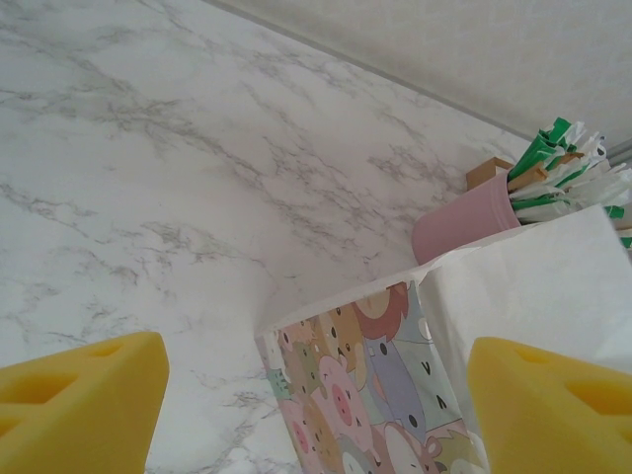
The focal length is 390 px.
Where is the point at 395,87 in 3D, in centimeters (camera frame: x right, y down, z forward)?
(13.3, -24.3, 62.6)

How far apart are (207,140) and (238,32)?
184mm

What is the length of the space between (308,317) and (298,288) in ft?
0.545

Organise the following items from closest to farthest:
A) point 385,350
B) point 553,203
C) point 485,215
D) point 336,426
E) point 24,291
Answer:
point 385,350, point 336,426, point 24,291, point 553,203, point 485,215

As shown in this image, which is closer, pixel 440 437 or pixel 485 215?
pixel 440 437

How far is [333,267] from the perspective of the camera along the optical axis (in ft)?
1.527

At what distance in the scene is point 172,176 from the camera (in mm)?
416

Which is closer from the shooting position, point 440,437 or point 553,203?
point 440,437

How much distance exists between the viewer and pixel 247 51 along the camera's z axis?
1.698ft

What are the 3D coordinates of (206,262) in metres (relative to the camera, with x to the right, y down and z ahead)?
(-0.112, 0.027, 0.401)

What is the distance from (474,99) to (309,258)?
46.9 cm

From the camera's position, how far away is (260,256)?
0.429 metres

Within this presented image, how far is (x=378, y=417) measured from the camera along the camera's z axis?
212mm

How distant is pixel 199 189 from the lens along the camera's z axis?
0.424 meters

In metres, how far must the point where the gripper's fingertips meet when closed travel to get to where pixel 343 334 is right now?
0.138

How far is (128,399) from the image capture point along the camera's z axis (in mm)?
78

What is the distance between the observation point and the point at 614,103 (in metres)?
0.690

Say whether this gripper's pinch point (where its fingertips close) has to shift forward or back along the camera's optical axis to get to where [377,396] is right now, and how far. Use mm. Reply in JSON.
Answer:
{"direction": "forward", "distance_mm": 113}

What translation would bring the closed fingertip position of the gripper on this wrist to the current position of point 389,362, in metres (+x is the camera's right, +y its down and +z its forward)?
(0.037, 0.033, 0.096)

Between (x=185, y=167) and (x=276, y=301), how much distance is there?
0.179m

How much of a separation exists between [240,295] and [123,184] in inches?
6.49

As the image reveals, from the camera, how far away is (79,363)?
0.073m

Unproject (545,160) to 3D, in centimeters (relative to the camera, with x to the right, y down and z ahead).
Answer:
(22.0, -7.2, 36.2)

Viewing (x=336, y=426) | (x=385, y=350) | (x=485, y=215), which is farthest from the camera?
(x=485, y=215)

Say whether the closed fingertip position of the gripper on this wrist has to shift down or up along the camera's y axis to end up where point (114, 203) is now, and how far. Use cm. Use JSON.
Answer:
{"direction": "up", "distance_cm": 6.2}

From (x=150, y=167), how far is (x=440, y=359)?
0.358 metres

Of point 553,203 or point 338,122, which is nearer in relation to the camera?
point 553,203
